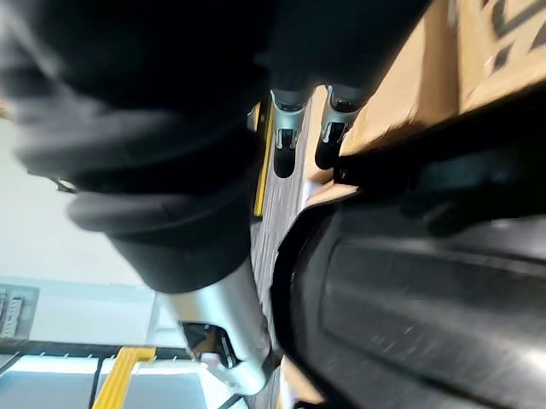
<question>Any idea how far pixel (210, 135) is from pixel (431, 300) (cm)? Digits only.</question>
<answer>14.9</answer>
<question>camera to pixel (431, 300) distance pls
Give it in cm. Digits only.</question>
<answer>14.2</answer>
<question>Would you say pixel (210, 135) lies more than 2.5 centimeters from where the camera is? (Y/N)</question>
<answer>Y</answer>
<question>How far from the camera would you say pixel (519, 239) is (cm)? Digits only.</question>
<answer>11.0</answer>
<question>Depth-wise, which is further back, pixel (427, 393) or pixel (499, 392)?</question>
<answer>pixel (427, 393)</answer>
